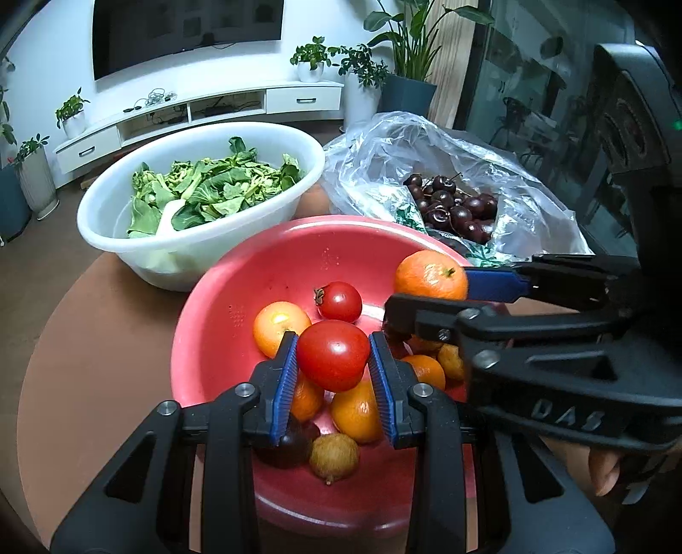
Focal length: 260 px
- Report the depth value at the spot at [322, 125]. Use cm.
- 185 cm
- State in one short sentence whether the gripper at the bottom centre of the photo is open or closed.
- The gripper is partly open, with its jaws on either side of a tomato.
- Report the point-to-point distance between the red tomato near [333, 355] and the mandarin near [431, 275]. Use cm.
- 6 cm
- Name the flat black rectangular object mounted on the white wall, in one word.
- Television
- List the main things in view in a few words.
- Bowls, fruit, leafy greens, plastic bag, table, potted plants, TV, grippers
